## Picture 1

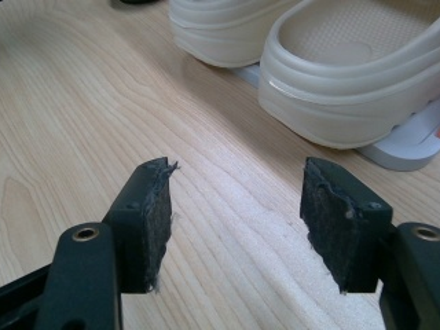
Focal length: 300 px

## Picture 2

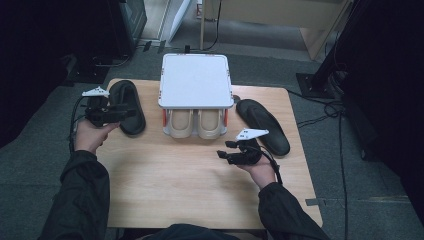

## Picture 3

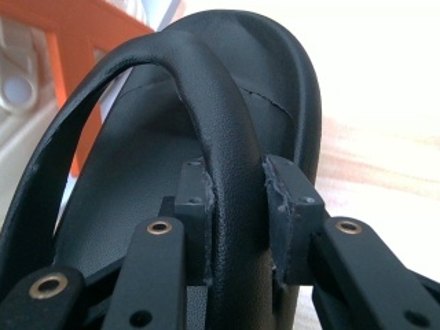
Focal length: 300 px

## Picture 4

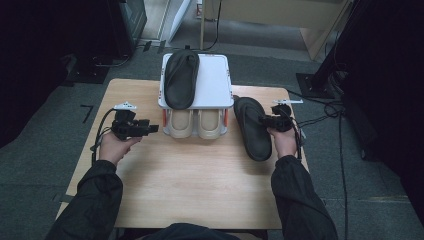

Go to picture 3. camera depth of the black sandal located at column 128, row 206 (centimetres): 15.1
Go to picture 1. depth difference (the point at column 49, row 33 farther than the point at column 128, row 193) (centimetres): 25.3
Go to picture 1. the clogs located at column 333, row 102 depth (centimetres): 15.0
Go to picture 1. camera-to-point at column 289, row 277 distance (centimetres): 15.6
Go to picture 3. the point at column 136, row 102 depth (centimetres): 17.7
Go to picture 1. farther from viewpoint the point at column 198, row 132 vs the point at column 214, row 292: point at column 198, row 132
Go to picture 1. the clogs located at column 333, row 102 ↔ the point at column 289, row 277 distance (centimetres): 9.2
